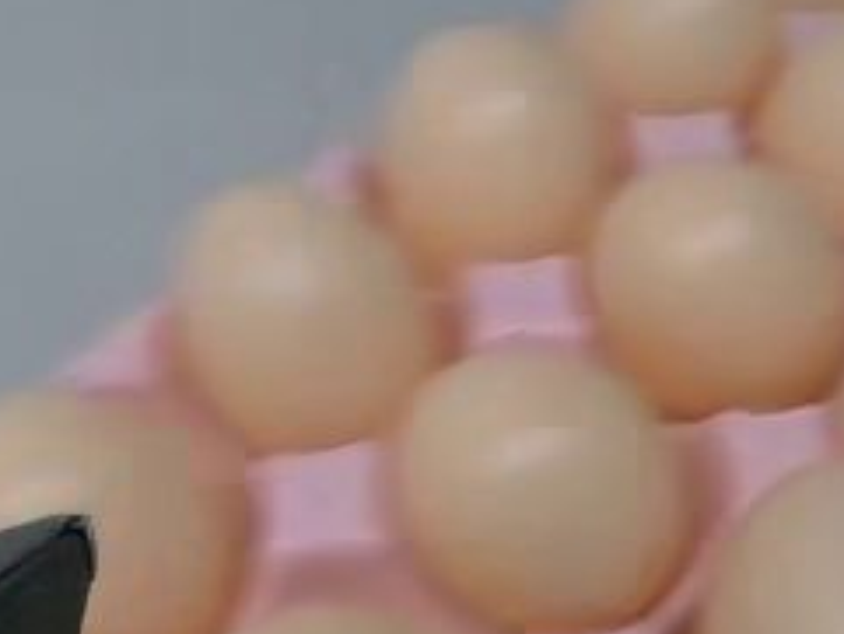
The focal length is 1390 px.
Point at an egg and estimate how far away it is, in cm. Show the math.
Pixel: (719, 281)
Edges: (709, 162), (738, 406)
Size in the image = √((738 - 709)² + (406 - 162)²) = 246 px
Physical size ≈ 3.5 cm
Distance = focal length · physical size / size in the image = 1390 · 3.5 / 246 = 19.8 cm
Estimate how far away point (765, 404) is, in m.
0.19
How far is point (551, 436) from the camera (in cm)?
17.0
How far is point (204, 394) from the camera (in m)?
0.19
